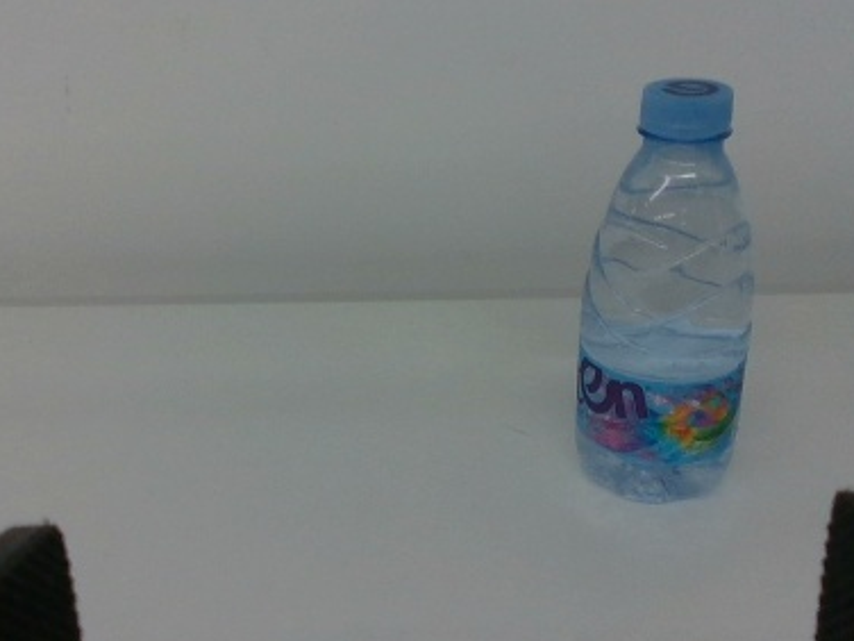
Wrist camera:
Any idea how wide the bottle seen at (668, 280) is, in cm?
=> Close to 6.0 cm.
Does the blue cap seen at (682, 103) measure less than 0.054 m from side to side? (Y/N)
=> Y
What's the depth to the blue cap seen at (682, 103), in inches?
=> Its depth is about 14.0 in.
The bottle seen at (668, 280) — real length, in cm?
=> Approximately 16.2 cm.
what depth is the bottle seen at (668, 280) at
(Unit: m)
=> 0.371 m, roughly.
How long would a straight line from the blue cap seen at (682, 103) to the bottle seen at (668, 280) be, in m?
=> Around 0.062 m, point to point.
